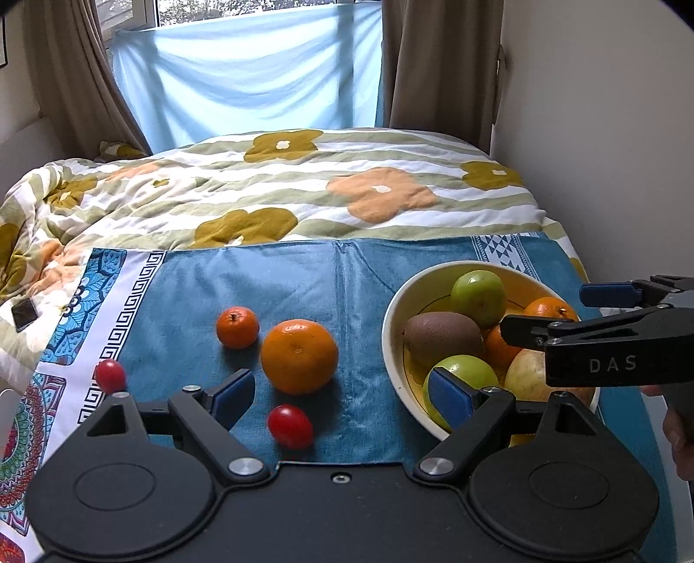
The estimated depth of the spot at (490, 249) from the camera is 36.6 centimetres.
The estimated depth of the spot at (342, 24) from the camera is 104.7 centimetres.
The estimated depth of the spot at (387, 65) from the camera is 112.2 centimetres.
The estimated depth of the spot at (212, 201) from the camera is 83.9 centimetres.
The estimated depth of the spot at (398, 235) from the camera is 71.6 centimetres.
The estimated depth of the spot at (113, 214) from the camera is 81.7 centimetres.
